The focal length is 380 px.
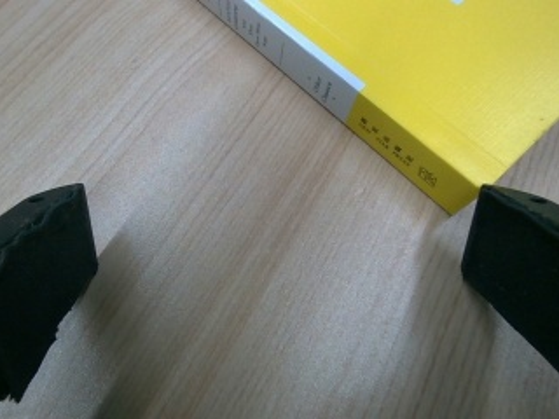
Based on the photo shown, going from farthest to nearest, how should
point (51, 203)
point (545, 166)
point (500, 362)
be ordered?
point (545, 166)
point (500, 362)
point (51, 203)

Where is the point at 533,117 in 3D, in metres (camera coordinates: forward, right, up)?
(0.096, 0.061, 0.022)

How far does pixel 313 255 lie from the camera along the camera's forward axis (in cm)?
9.7

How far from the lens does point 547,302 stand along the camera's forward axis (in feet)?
0.23

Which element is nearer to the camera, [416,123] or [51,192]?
[51,192]

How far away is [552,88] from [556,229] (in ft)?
0.17

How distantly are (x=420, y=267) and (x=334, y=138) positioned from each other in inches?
1.66

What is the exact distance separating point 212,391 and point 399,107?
0.268ft

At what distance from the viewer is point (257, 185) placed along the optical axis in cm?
10.4

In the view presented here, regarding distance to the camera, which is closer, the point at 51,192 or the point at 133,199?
the point at 51,192

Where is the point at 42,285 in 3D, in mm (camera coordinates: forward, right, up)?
(64, -42, -14)

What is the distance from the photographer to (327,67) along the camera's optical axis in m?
0.10

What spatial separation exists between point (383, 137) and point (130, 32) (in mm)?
88

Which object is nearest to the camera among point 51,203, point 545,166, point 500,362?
point 51,203

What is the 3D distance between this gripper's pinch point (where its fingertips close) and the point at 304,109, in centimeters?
3.7

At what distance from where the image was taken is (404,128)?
0.315 feet

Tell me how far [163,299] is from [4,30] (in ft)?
0.35

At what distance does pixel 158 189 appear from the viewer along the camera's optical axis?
0.331 feet

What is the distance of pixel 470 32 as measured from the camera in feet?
0.34

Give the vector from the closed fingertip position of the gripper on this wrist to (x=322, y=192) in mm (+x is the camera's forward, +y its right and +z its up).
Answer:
(-9, 10, 11)

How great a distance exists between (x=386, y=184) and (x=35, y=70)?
11.2 centimetres

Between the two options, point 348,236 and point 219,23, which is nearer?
point 348,236

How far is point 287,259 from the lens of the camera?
3.80 inches

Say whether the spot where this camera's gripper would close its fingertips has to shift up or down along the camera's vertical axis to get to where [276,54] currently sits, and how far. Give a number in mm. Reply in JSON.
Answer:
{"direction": "up", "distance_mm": 53}

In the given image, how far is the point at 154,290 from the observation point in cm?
9.1

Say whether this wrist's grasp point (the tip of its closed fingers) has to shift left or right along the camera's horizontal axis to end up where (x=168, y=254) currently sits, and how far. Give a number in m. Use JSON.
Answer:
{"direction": "left", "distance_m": 0.030}

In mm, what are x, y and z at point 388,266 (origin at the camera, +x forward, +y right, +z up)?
(98, 27, -14)
